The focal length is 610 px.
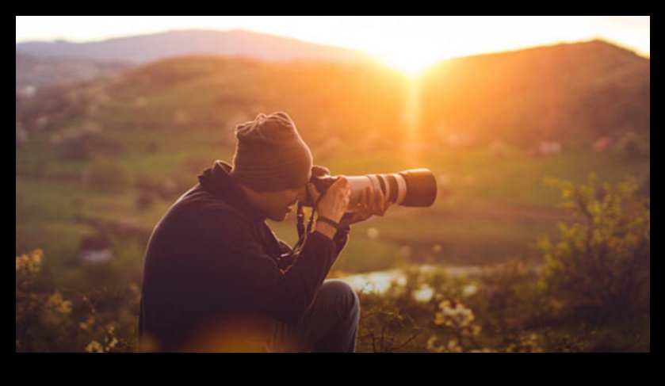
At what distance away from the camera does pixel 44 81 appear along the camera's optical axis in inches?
681

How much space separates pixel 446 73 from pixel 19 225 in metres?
11.2

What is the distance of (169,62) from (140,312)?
111 ft

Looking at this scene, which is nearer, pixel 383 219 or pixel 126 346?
pixel 126 346

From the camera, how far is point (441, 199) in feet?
52.6

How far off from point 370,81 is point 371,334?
21.2m

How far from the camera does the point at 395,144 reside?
19.6m

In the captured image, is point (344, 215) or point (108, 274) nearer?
point (344, 215)

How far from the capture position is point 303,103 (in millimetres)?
23704

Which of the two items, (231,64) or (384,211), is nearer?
(384,211)

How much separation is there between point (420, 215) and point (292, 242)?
20.0 ft

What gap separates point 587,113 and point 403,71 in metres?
7.95

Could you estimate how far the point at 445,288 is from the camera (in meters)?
5.35

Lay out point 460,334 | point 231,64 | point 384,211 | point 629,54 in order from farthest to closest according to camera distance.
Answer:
point 231,64, point 629,54, point 460,334, point 384,211

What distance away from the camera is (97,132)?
24.8 meters

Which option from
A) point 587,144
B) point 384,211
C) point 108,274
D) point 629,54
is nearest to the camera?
point 384,211

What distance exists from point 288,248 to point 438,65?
12192mm

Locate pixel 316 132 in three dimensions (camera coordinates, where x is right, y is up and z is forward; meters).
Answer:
(-0.54, 2.06, 20.73)

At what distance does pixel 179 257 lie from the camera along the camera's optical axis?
7.03 feet

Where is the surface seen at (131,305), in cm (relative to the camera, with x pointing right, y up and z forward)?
(-154, -86, 463)

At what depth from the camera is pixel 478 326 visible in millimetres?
3831

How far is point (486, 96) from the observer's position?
57.1ft

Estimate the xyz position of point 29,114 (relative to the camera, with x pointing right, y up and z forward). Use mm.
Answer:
(-13016, 3373, 26024)
